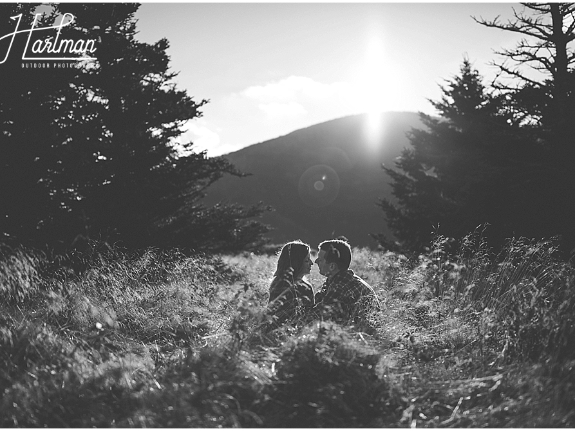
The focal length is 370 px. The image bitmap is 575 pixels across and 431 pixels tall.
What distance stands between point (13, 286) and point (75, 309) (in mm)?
751

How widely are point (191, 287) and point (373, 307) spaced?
2.54m

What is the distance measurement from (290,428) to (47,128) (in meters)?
7.70

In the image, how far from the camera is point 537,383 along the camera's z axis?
2.41 m

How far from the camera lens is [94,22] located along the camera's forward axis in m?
9.03

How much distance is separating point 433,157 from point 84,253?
30.6ft

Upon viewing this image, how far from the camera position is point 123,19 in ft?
30.6

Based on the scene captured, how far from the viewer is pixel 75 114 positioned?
27.8 ft

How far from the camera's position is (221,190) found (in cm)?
3191

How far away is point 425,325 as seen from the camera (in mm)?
3905

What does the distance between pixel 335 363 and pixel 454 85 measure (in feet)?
36.2

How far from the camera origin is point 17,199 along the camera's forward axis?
7.05 m

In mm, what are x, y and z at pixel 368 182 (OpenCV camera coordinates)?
(6708, -2732, 30228)

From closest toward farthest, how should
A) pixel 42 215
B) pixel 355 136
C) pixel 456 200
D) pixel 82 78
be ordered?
pixel 42 215 → pixel 82 78 → pixel 456 200 → pixel 355 136

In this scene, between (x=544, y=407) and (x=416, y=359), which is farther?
(x=416, y=359)

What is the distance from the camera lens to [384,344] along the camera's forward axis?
3446 mm

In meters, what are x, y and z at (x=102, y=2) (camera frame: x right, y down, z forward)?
(-4.33, -5.00, 8.81)

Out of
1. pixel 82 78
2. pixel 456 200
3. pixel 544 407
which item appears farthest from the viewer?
pixel 456 200

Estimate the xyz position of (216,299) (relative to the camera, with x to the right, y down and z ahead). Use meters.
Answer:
(-0.96, 1.13, 5.02)

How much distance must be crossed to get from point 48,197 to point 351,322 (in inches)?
265

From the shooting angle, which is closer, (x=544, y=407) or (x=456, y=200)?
(x=544, y=407)

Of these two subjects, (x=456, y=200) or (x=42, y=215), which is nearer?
(x=42, y=215)

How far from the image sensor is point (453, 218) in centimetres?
896
